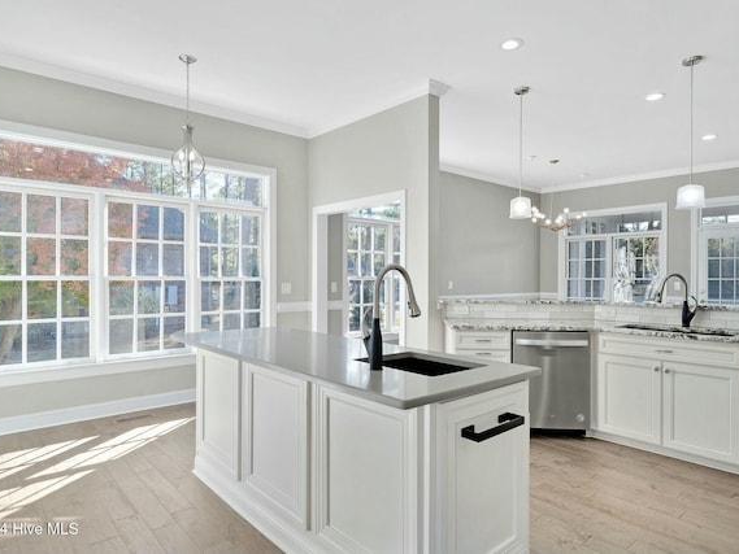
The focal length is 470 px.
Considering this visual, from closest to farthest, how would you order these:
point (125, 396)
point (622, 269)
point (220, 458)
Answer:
1. point (220, 458)
2. point (125, 396)
3. point (622, 269)

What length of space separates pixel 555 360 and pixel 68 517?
333 cm

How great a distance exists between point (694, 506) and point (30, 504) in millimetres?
3683

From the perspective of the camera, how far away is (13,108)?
3770 millimetres

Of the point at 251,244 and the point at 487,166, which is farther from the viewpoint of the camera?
the point at 487,166

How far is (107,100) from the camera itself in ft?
13.8

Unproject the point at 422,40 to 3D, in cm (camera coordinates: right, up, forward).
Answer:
(38, 168, 333)

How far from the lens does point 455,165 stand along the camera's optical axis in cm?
714

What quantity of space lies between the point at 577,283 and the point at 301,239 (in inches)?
208

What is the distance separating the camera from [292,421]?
210 cm

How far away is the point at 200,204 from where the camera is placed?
4788 millimetres

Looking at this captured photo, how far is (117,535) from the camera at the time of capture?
230 cm

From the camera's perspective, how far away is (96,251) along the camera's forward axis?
417 centimetres

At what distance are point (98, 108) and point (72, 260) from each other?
4.43 ft

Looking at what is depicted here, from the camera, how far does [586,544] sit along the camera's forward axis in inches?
87.0

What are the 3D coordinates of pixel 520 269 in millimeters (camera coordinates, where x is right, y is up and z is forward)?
(2704, 139, 8364)

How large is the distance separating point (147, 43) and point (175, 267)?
80.8 inches

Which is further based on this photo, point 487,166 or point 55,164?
point 487,166

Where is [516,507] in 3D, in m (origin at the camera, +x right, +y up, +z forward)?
(0.60, -0.94, 1.91)

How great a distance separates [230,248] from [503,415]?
3886mm

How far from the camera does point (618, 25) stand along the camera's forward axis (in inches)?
120

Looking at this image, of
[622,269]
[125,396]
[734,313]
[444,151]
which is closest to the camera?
[734,313]
